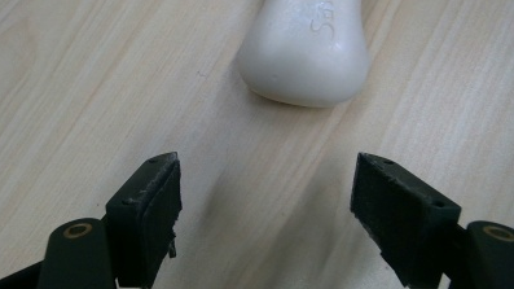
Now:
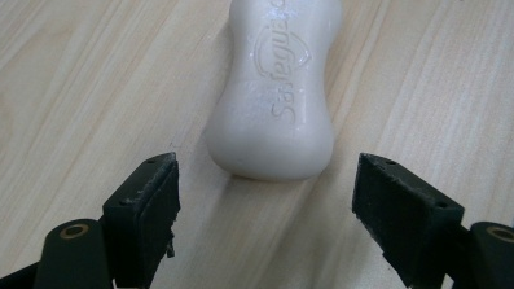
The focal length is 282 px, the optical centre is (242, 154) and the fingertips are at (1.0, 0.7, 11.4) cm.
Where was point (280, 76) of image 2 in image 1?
out of view
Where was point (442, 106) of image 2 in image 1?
[471, 56]
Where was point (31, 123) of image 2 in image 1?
[56, 47]
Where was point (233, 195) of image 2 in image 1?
[260, 121]
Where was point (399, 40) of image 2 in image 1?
out of view
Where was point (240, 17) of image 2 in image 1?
out of view
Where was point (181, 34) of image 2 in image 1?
out of view
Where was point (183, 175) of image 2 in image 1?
[209, 103]
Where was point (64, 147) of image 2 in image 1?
[88, 71]
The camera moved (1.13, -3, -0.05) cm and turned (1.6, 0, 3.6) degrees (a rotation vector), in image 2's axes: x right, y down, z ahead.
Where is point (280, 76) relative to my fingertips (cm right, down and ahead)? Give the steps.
Match in image 1: out of view, so can't triangulate
Depth by eye ≈ 10.9 cm
Right of the camera = (x − centre x) × depth ÷ focal length = (280 − 242) × 10.9 ÷ 282 = 1.5 cm
Down from the camera = (y − centre y) × depth ÷ focal length = (76 − 154) × 10.9 ÷ 282 = -3.0 cm
Offset = (right, down, depth) − fingertips = (1.5, -3.0, 10.9) − (1.0, 0.7, 11.4) = (0.5, -3.7, -0.5) cm
Is that point where the fingertips would close? no
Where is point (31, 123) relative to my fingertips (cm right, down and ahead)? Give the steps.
Match in image 1: (56, 47)
Lens distortion: small
Without the rotation = (56, 47) rotated by (-1.6, 0, -3.6) degrees = (52, 68)
Disparity in y = 68 − 123 = -55 px
Pixels from centre = 68 − 154 = -86 px
Depth = (focal length × move down − pixels from centre × move ahead) ÷ disparity = (282 × (-3) − (-86) × (-0.05)) ÷ (-55) = (-846 − 4.3) ÷ (-55) = -850.3 ÷ (-55) = 15.5 cm
Right of the camera = (x − centre x) × depth ÷ focal length = (31 − 242) × 15.5 ÷ 282 = -11.6 cm
Down from the camera = (y − centre y) × depth ÷ focal length = (123 − 154) × 15.5 ÷ 282 = -1.7 cm
Offset = (right, down, depth) − fingertips = (-11.6, -1.7, 15.5) − (1.0, 0.7, 11.4) = (-12.6, -2.4, 4.1) cm
Is that point where the fingertips would close? no
